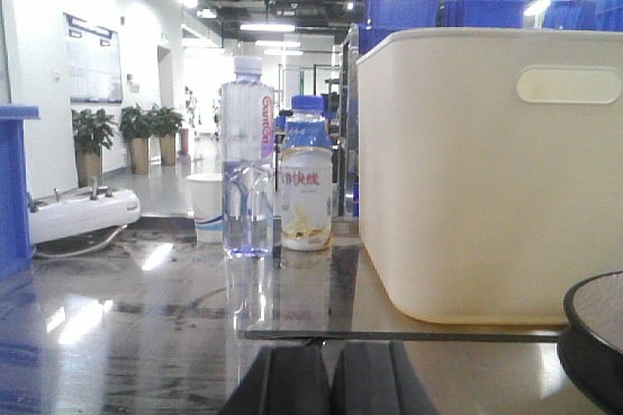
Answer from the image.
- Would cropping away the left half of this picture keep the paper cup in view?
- No
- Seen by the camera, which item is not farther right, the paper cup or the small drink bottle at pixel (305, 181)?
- The paper cup
